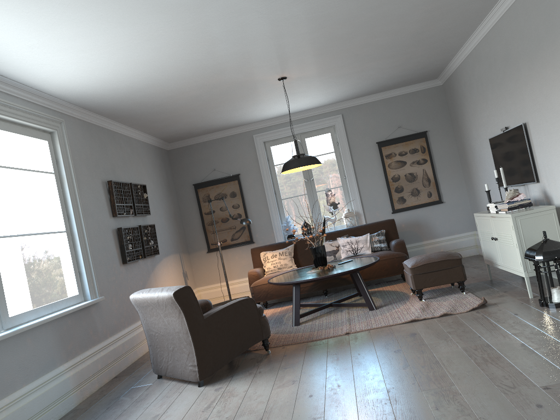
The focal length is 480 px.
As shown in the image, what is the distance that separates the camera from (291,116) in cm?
766

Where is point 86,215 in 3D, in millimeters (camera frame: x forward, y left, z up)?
(4885, 1953, -90)

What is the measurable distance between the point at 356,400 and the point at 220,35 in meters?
2.97

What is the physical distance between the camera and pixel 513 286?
4.85 metres

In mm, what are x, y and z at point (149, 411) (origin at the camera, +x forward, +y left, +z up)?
(3460, 931, -1460)

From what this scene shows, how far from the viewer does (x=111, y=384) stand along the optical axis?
174 inches

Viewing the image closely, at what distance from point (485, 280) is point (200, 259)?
4.33 metres

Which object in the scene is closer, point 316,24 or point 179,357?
point 179,357

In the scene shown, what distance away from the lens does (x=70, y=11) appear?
3132 millimetres

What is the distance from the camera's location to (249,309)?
4151 mm

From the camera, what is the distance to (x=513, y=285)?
16.1 ft

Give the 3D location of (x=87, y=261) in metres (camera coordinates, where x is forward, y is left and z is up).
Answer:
(4.68, 1.86, -0.53)

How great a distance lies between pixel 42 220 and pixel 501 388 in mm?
23765

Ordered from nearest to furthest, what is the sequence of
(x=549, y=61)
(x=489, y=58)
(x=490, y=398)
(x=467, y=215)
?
(x=490, y=398) < (x=549, y=61) < (x=489, y=58) < (x=467, y=215)

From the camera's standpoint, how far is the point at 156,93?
516 centimetres

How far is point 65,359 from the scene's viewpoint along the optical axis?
4.05 meters

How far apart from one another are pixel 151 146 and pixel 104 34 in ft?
12.3

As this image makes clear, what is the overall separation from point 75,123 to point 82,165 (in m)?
0.45

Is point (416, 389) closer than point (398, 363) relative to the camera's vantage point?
Yes

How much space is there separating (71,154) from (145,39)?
5.53 feet

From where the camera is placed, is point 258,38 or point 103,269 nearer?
point 258,38

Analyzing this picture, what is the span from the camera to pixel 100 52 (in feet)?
12.6

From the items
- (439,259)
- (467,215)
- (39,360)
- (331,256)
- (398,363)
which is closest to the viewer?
(398,363)
